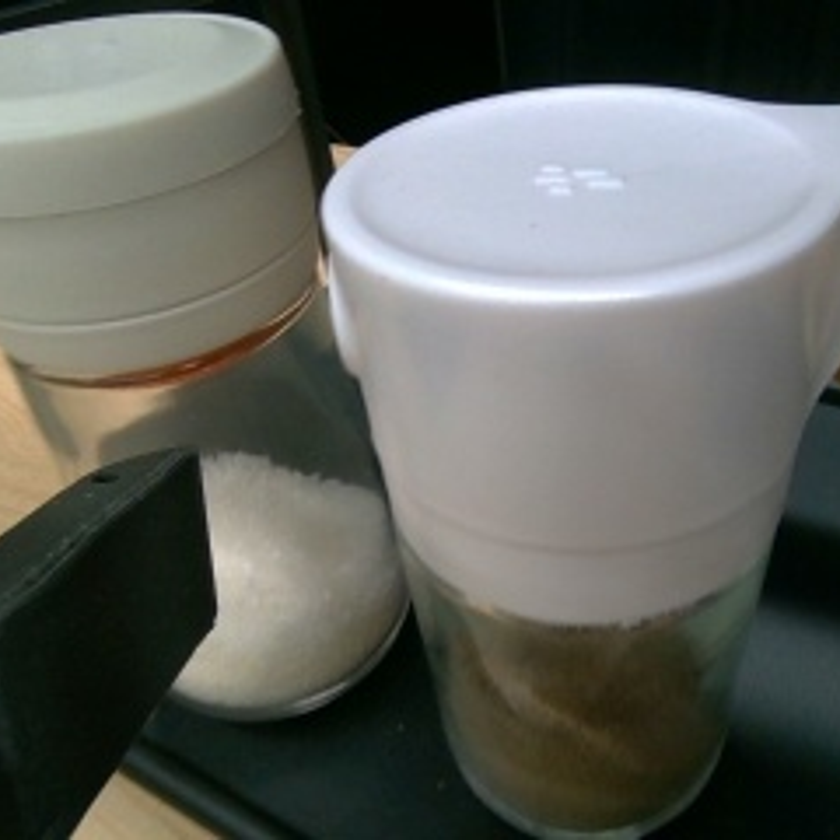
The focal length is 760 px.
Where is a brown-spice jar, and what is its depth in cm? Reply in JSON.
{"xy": [589, 456], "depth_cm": 7.9}
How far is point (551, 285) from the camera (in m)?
0.070
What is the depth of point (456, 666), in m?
0.121
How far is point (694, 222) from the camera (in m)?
0.077
